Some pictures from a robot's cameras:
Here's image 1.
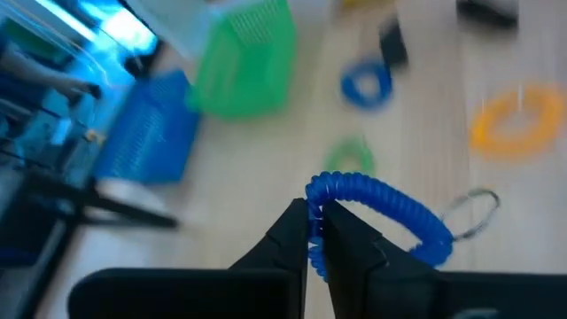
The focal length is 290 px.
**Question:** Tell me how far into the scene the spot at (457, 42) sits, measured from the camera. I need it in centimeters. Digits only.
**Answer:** 25.4

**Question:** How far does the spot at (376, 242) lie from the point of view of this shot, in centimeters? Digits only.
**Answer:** 7.1

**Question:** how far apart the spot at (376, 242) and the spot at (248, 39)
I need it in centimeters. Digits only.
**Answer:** 39.3

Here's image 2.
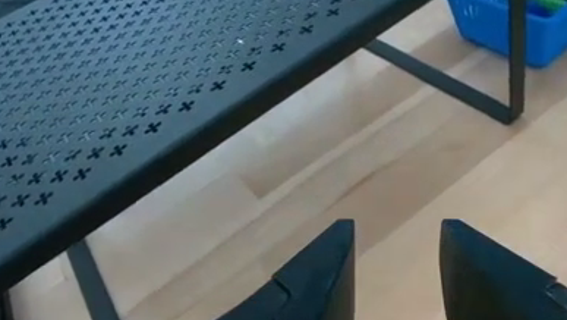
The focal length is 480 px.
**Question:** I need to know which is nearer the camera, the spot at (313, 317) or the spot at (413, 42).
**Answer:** spot at (313, 317)

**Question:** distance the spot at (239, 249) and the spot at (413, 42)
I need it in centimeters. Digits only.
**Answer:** 25.2

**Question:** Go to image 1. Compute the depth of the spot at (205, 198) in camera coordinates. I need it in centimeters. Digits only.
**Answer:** 33.0

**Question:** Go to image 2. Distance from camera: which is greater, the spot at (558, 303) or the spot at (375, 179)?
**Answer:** spot at (375, 179)

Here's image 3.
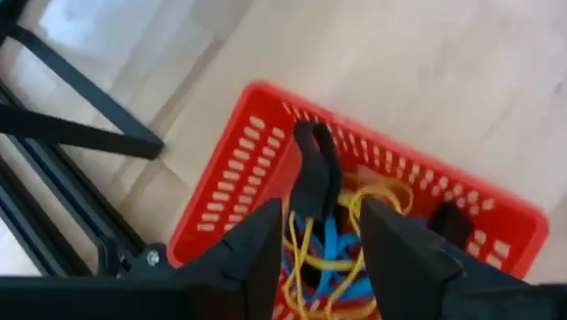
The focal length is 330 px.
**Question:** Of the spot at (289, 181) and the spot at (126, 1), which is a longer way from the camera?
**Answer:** spot at (126, 1)

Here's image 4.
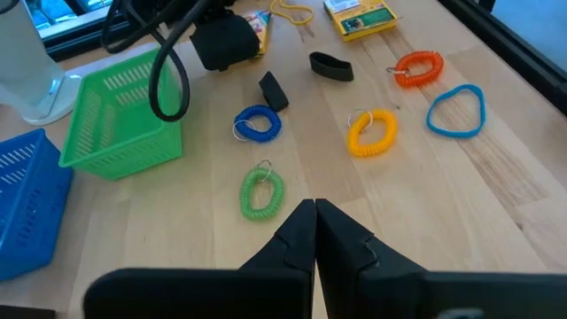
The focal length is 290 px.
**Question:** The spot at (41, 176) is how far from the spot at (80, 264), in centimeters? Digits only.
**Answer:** 10.3

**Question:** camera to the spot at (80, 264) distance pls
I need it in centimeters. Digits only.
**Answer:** 27.7

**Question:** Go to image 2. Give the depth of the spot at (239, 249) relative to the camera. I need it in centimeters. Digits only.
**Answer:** 34.6

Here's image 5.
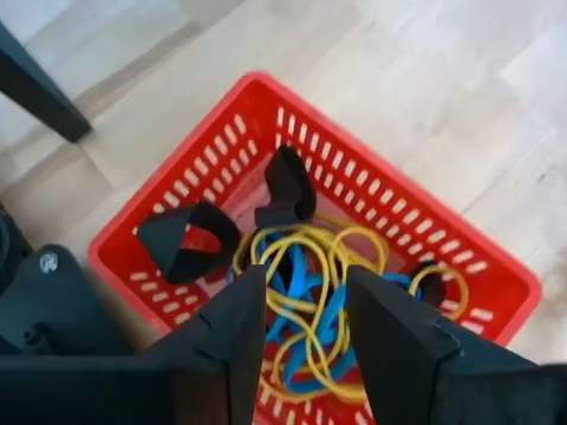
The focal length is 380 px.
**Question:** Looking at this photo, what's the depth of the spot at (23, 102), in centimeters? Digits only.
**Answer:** 17.7

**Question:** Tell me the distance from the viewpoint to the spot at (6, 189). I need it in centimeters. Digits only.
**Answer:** 22.6

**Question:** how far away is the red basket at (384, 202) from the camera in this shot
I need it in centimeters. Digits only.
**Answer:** 18.1

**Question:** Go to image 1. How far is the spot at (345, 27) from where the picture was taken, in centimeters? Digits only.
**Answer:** 33.9

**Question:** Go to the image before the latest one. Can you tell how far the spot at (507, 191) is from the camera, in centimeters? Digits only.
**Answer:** 22.4

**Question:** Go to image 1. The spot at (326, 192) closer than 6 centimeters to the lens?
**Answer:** No

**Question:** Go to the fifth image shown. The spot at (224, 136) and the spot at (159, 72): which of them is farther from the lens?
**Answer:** spot at (159, 72)

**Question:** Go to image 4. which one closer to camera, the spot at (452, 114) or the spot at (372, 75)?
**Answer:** spot at (452, 114)

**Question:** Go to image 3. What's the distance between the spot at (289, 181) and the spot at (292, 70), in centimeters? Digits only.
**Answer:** 7.8

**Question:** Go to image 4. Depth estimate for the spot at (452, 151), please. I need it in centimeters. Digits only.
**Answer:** 25.4

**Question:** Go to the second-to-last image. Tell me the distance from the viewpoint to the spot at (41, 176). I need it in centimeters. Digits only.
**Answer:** 29.8

